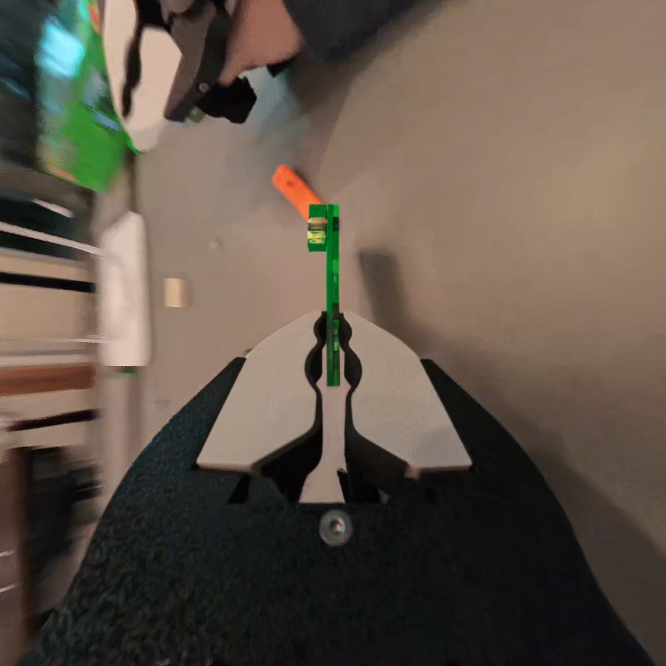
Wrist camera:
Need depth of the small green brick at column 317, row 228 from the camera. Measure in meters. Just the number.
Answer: 0.139
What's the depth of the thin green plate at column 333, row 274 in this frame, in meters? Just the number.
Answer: 0.135
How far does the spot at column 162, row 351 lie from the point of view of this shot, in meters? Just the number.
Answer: 0.365
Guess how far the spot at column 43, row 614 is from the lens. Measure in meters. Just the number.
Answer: 1.250
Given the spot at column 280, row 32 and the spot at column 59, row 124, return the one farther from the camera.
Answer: spot at column 59, row 124
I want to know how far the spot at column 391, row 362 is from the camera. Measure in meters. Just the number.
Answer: 0.095
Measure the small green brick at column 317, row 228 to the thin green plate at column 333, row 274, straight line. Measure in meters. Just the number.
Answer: 0.025
